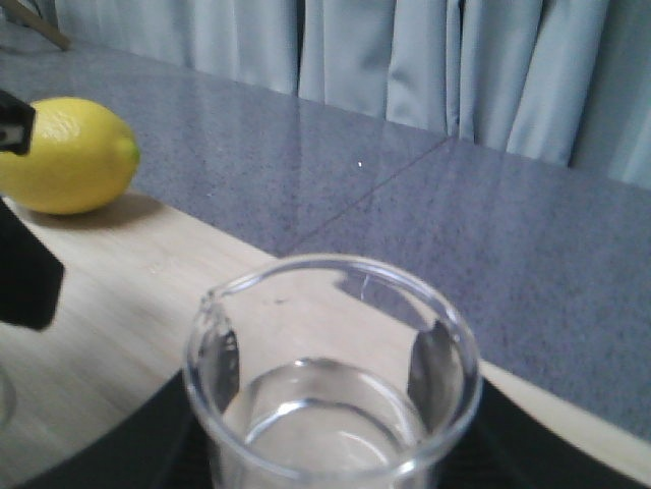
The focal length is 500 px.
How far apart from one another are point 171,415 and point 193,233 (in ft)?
0.742

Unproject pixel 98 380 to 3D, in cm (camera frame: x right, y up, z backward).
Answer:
(-9.0, -5.7, -19.5)

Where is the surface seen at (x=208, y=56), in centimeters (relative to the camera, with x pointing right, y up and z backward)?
(-17.2, 25.1, -71.2)

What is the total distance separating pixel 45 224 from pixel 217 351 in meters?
0.242

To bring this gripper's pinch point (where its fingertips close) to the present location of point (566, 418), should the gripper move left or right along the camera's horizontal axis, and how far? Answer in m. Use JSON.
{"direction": "right", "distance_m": 0.092}

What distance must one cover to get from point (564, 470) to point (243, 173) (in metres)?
0.385

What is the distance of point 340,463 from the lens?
4.39 inches

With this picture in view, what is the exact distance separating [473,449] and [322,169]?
389 millimetres

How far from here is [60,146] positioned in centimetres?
26.4

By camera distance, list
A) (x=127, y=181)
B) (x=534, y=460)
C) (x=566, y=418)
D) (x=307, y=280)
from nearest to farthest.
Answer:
(x=534, y=460)
(x=307, y=280)
(x=566, y=418)
(x=127, y=181)

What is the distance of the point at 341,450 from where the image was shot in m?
0.114

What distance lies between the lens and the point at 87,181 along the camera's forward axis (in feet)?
0.907

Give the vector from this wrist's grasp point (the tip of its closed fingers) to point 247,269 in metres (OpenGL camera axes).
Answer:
(-0.045, 0.013, -0.152)

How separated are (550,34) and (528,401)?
39.0cm

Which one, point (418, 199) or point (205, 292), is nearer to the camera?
point (205, 292)

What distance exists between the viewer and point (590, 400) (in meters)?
0.233

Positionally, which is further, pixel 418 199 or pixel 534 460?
pixel 418 199

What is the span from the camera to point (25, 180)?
10.63 inches

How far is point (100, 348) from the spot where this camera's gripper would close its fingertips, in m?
0.134

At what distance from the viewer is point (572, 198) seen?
17.10 inches

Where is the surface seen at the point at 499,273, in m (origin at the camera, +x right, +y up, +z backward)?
(0.110, -0.026, -0.322)

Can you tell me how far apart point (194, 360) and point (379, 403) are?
0.139 ft

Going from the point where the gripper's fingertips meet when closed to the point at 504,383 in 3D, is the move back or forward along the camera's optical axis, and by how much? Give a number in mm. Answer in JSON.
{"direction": "forward", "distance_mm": 93}

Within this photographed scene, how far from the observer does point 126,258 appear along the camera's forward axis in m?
0.268

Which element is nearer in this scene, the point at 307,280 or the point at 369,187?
the point at 307,280

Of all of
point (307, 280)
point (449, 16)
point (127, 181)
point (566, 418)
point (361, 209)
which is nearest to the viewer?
point (307, 280)

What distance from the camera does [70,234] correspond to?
282 millimetres
